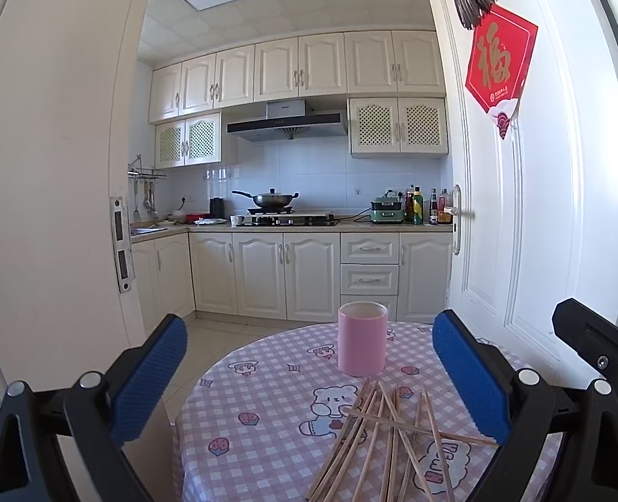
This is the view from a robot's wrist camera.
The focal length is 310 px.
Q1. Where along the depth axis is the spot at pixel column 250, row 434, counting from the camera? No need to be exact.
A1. approximately 0.34 metres

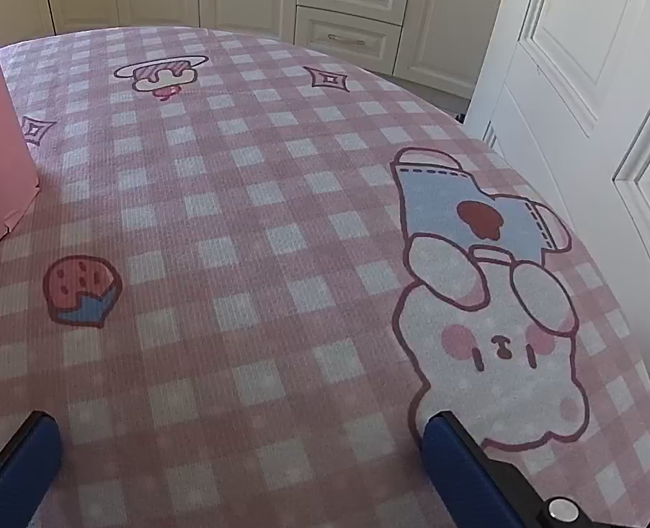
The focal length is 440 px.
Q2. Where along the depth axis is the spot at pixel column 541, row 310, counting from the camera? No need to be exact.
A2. approximately 0.15 metres

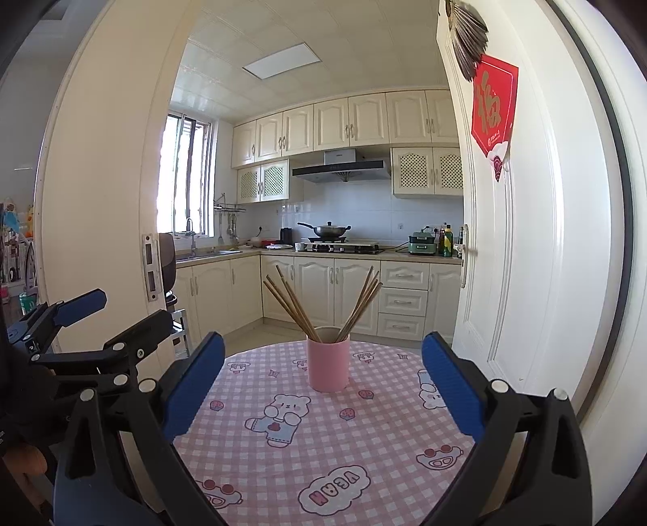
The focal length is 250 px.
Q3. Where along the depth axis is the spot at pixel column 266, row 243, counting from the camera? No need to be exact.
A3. approximately 2.83 metres

